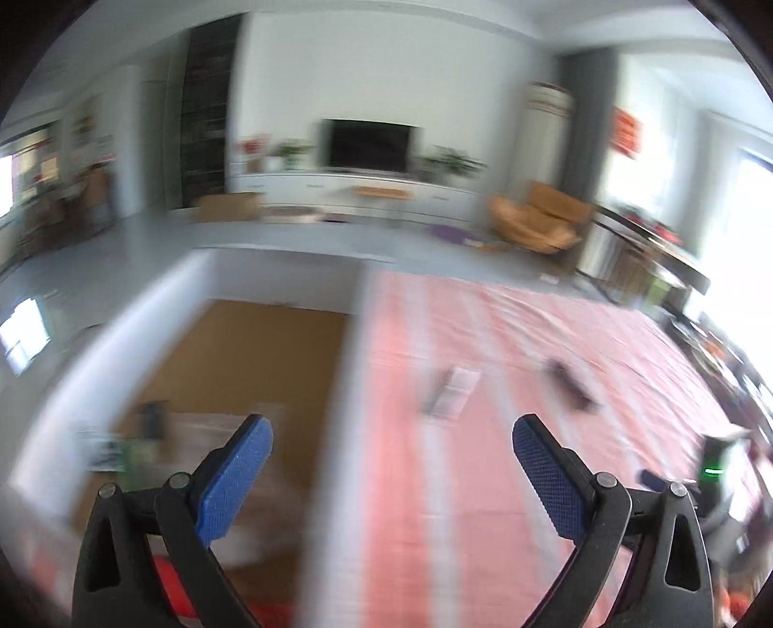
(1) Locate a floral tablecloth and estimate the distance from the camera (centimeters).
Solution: floral tablecloth not found
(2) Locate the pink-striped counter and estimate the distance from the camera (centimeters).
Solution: column 508, row 507, 23.1 centimeters
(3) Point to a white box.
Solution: column 338, row 387
